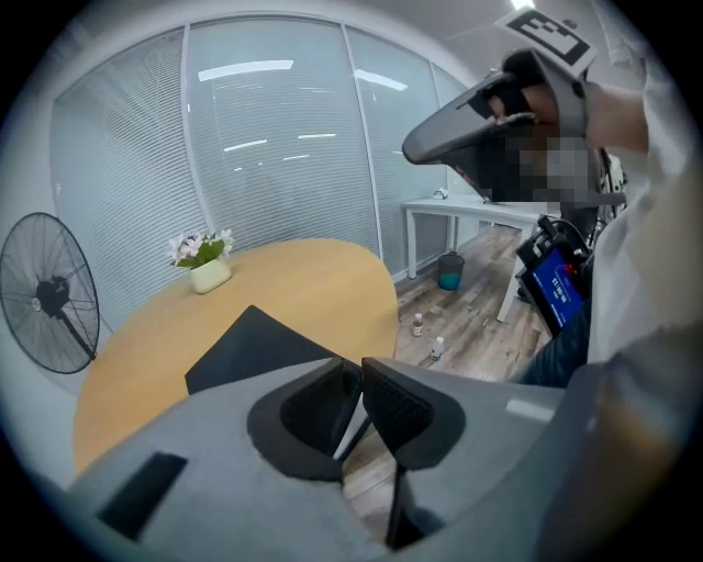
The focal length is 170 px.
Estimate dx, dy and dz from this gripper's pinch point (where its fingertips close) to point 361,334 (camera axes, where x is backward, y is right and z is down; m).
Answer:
(-0.099, 0.006, 0.020)

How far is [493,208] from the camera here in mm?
840

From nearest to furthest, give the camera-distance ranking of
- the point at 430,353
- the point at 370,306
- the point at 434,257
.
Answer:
the point at 370,306 → the point at 430,353 → the point at 434,257

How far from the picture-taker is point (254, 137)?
2.219 ft

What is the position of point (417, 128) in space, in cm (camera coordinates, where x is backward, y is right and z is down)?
(-9.9, 5.3, -11.7)

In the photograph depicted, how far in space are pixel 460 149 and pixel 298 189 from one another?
101.8cm

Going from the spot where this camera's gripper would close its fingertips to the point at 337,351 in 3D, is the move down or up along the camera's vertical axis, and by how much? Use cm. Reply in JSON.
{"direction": "down", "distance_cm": 3.6}

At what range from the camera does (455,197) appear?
1.449 meters

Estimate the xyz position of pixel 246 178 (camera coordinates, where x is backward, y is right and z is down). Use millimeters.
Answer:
(-747, -576, -551)

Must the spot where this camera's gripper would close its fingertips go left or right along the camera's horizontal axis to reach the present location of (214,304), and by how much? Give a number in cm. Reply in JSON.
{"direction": "left", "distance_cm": 33.8}

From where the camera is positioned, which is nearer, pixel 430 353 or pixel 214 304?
pixel 214 304

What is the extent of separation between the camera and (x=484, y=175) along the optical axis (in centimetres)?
10.4

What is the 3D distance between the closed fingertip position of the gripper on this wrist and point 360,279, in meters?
0.232

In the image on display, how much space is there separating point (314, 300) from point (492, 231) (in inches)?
146.35

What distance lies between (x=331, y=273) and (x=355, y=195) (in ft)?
3.136

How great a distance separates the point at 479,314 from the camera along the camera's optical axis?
107.0cm

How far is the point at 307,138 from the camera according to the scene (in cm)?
82.2

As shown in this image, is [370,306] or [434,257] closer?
[370,306]

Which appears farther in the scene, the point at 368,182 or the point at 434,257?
the point at 434,257

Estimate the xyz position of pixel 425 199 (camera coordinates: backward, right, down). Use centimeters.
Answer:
(-146.2, 73.6, -77.5)

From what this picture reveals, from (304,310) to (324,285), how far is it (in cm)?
7.8

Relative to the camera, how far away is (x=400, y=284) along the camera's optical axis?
5.274 ft

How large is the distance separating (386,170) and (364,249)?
106.6cm

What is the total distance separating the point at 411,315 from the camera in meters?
1.227

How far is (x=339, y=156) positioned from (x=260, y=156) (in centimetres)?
50.6

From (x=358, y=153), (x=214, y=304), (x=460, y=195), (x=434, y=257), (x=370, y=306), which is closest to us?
(x=370, y=306)

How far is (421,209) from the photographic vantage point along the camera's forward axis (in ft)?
4.065
